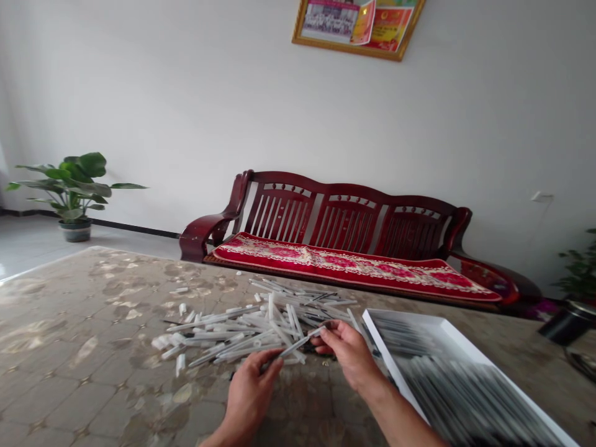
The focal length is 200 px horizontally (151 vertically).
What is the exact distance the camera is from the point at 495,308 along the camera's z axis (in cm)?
106.4

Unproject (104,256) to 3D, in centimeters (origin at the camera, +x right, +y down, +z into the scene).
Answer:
(-63.9, 14.4, 63.3)

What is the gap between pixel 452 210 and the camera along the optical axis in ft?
4.92

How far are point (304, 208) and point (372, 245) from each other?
2.100 ft

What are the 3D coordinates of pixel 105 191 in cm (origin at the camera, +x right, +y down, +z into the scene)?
(-123.4, -27.5, 121.8)

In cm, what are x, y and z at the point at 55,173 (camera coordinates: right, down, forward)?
(-153.7, -42.0, 119.0)

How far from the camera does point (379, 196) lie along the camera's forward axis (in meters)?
1.48

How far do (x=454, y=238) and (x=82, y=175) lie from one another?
9.102 ft

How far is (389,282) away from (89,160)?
7.003ft

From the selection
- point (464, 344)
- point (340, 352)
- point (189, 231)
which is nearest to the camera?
point (340, 352)

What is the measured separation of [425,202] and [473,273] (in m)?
0.70

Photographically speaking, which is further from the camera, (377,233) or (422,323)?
(377,233)

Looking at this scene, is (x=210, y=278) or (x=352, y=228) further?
(x=352, y=228)

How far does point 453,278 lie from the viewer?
4.287 feet

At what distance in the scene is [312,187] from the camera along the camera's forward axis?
1.43 metres

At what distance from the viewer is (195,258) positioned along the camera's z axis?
989 mm

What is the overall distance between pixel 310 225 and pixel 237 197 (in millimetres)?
590

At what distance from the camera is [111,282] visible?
0.53 m

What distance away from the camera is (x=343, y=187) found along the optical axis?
1.47m

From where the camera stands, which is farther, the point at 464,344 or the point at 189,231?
the point at 189,231

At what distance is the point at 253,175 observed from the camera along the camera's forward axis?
1427mm

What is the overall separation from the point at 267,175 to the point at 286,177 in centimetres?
14.8

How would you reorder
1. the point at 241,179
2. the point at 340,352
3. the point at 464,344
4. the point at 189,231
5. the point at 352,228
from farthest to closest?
the point at 352,228, the point at 241,179, the point at 189,231, the point at 464,344, the point at 340,352
